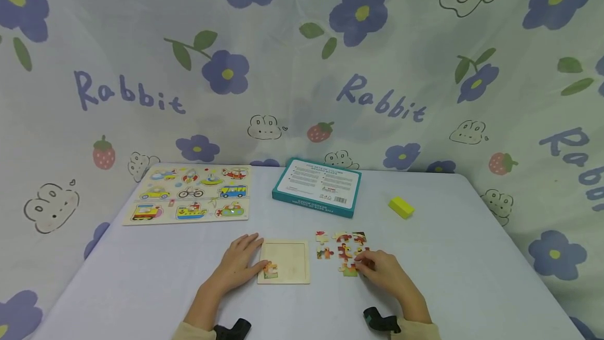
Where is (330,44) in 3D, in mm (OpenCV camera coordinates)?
(59, -290, 506)

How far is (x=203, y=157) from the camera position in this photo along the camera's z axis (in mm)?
735

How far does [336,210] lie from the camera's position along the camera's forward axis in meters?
0.621

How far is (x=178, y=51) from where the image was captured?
0.502m

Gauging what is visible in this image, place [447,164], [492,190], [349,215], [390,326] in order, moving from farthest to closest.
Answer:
[447,164], [492,190], [349,215], [390,326]

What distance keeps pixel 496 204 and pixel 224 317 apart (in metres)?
0.779

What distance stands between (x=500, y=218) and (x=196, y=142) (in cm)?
90.9

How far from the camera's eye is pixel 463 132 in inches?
29.12

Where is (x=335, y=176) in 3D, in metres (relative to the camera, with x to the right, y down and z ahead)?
(0.098, 0.020, 0.701)

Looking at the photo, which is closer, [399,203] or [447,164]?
[399,203]

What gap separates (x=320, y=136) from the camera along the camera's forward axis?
0.688 meters

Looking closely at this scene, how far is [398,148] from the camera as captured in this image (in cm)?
73.1

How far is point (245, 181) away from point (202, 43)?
0.383 m

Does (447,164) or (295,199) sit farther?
(447,164)

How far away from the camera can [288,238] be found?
22.35 inches

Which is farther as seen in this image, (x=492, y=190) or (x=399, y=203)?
(x=492, y=190)

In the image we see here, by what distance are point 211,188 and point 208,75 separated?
1.055 feet

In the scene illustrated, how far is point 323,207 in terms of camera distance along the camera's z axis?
62.6 centimetres

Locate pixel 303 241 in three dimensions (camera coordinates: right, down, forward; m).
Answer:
(0.003, 0.189, 0.564)

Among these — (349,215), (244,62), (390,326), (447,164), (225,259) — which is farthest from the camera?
(447,164)

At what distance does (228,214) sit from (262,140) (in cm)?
24.9

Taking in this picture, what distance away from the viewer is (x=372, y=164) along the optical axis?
774mm

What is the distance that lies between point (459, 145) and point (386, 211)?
14.65 inches
